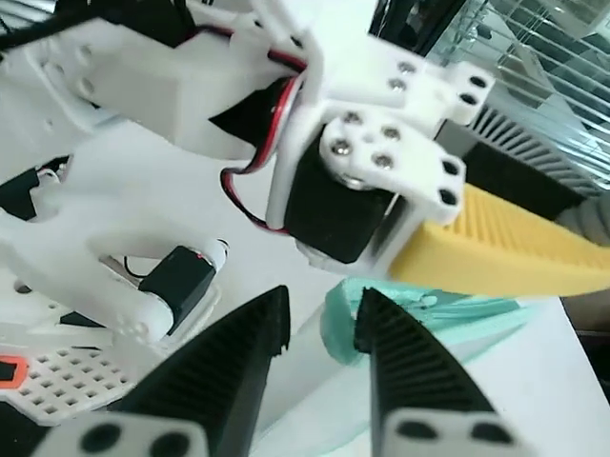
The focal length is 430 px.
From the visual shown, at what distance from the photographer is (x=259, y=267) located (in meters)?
0.379

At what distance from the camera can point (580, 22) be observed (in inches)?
28.05

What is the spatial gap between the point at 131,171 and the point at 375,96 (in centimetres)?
32.5

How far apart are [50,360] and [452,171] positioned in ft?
1.006

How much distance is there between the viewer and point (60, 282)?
241mm

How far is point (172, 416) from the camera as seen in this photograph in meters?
0.079

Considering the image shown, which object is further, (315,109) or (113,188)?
(113,188)

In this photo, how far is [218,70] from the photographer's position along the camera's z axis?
12.3 centimetres

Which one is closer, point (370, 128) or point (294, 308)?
point (370, 128)

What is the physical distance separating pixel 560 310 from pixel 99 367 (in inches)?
20.06

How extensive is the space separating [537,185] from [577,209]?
13mm

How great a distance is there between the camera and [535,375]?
44.6 cm

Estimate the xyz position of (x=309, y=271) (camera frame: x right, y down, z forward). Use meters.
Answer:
(-0.004, 0.041, 0.400)

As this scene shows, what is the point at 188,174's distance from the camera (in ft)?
1.332

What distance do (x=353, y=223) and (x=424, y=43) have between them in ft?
2.241

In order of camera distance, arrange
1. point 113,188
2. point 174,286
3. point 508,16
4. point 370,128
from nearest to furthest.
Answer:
point 370,128 → point 174,286 → point 113,188 → point 508,16

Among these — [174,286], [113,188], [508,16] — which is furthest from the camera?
[508,16]

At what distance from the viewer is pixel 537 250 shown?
0.109 meters

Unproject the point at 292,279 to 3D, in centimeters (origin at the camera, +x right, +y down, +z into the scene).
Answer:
(-2.0, 4.6, 38.7)

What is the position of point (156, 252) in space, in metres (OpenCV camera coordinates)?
(-0.104, 0.016, 0.285)

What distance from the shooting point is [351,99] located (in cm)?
11.0

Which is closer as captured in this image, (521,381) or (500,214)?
(500,214)

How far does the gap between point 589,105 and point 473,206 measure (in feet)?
2.966
